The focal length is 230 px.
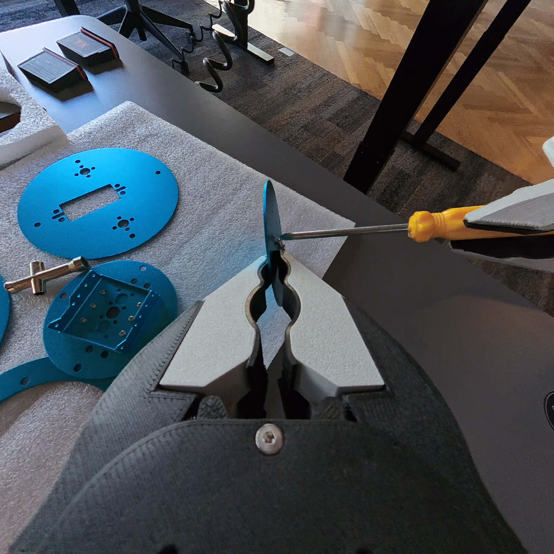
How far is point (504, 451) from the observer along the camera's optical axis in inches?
6.00

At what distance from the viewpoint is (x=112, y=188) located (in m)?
0.203

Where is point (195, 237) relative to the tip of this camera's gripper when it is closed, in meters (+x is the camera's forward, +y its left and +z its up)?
(0.039, 0.067, 0.019)

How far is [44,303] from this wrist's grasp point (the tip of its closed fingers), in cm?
16.0

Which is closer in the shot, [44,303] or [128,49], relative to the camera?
[44,303]

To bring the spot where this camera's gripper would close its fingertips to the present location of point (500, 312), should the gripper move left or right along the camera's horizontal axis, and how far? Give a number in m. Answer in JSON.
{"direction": "right", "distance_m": 0.189}

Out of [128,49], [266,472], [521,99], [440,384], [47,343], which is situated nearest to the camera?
[266,472]

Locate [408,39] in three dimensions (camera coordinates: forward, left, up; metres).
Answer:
(2.092, -1.181, 2.136)

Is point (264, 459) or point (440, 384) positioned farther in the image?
point (440, 384)

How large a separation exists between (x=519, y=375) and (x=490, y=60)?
10.900ft

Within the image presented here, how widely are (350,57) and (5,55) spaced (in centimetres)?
235.0

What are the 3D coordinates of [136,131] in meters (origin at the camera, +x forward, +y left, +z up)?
(0.235, 0.142, 0.147)

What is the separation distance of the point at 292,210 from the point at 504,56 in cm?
352.2

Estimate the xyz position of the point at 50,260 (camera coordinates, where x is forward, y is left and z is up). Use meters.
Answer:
(0.170, 0.166, 0.012)

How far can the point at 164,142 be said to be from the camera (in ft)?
0.765

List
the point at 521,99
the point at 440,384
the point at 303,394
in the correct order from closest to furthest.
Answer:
the point at 303,394 < the point at 440,384 < the point at 521,99

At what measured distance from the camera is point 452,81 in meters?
1.150

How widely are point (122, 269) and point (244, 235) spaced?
0.309 ft

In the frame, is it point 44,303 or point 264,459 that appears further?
point 44,303

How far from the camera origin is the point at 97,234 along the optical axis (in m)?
0.181

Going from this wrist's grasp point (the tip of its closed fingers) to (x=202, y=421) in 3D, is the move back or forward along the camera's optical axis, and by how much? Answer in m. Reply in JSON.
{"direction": "back", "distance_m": 0.099}

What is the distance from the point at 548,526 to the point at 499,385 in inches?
2.97

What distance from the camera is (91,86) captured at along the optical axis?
0.262 metres

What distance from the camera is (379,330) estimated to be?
0.267 ft

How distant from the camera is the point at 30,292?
0.520ft

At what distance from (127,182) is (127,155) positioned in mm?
34

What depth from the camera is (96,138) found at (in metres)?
0.224
